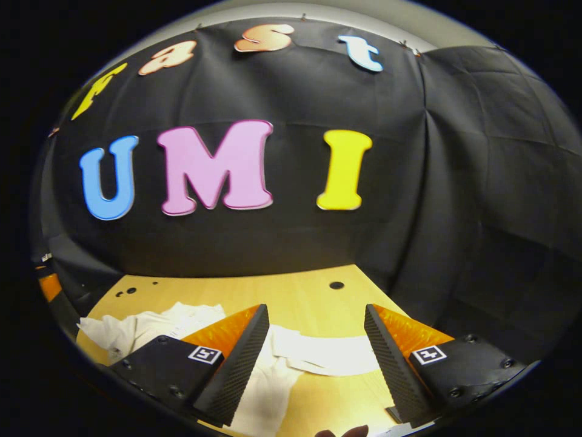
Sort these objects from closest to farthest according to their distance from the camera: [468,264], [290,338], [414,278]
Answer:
1. [290,338]
2. [468,264]
3. [414,278]

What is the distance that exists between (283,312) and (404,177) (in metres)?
0.707

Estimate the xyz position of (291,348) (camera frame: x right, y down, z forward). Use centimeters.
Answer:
(-0.7, 31.4, 33.1)

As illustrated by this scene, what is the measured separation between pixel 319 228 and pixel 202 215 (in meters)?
0.399

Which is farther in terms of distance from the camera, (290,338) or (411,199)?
(411,199)

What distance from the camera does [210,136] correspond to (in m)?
0.494

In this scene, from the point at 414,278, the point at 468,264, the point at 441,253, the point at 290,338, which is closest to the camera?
the point at 290,338

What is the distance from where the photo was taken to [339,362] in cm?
28.8

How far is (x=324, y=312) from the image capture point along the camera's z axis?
18.95 inches

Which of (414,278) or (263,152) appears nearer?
(263,152)

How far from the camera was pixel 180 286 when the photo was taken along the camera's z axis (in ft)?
2.079

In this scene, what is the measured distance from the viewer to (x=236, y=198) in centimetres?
57.8

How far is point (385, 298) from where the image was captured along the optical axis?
50.2 centimetres

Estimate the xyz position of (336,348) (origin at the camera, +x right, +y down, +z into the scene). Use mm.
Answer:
(92, 330, 336)

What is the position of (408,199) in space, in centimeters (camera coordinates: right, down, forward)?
(47.3, -8.9, 68.4)

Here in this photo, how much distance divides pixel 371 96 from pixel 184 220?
806 millimetres

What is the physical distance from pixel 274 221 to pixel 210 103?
1.606ft

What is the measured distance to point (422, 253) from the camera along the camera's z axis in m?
0.655

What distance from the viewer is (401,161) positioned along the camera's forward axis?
2.088 feet

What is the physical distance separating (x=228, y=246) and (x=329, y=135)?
0.536 m

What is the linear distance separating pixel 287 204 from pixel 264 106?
0.363 metres

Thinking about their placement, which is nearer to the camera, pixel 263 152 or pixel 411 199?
pixel 263 152

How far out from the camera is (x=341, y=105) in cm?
52.9
